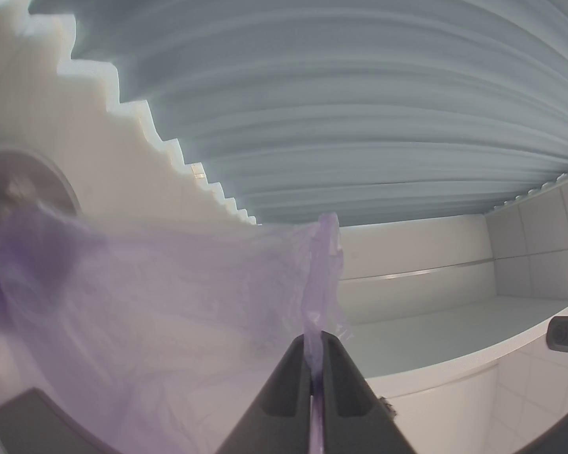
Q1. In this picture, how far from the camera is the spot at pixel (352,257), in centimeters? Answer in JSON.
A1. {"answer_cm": 207.7}

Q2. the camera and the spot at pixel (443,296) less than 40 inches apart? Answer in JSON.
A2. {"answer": false}

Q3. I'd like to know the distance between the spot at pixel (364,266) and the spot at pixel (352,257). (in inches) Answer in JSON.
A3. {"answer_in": 6.2}

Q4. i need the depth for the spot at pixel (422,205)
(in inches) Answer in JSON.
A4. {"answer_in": 56.3}

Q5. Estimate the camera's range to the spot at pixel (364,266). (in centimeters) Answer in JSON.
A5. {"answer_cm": 201.3}

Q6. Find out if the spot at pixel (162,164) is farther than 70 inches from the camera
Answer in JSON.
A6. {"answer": false}

